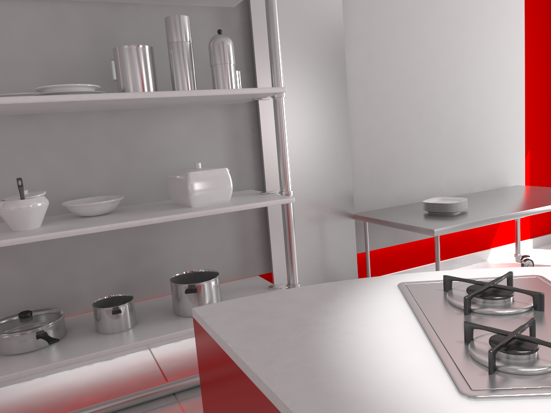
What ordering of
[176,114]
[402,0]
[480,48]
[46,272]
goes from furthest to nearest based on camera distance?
[480,48]
[402,0]
[176,114]
[46,272]

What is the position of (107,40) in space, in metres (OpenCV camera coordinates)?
(-0.83, -0.82, 2.36)

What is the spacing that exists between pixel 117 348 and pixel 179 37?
1.34 metres

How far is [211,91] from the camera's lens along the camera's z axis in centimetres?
202

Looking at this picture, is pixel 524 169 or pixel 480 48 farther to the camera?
pixel 524 169

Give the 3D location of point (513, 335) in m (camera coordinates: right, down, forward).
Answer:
(0.33, 0.18, 0.67)

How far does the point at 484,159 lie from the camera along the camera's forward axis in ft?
11.8

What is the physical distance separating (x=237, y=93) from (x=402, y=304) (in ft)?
4.61

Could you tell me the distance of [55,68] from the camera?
7.46 ft

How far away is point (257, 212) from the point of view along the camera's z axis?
281 centimetres

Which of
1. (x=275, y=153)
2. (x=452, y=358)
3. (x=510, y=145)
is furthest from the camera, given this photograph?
(x=510, y=145)

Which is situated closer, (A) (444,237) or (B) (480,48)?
(B) (480,48)

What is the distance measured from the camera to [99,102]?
6.33ft

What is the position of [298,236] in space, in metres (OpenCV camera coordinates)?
(0.14, 0.18, 2.87)

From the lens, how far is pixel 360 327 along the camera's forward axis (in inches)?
32.6

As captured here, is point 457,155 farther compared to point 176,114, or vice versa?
point 457,155

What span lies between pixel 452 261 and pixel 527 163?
1.18 meters

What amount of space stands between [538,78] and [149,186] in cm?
357

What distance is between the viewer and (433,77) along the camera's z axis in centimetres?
329

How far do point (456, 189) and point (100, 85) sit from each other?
8.24 feet

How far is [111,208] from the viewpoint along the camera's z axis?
2.16 metres

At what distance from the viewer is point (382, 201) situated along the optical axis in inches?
126

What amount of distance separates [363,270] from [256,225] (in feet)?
3.73
